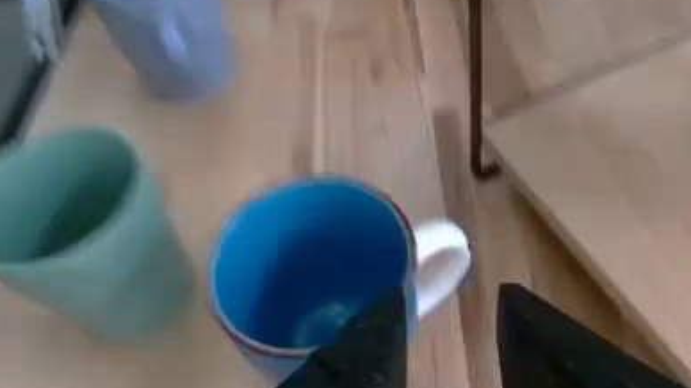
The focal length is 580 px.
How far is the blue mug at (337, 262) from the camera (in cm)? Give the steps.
Real size ≈ 11.1 cm
Opposite edges: (213, 304), (451, 224)
Size in pixels = sqrt((451 - 213)^2 + (304 - 224)^2) = 251 px
Distance = focal length * real size / size in pixels = 580 * 11.1 / 251 = 25.6 cm
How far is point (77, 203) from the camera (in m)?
0.325
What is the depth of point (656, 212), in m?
0.310
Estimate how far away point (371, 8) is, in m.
0.516
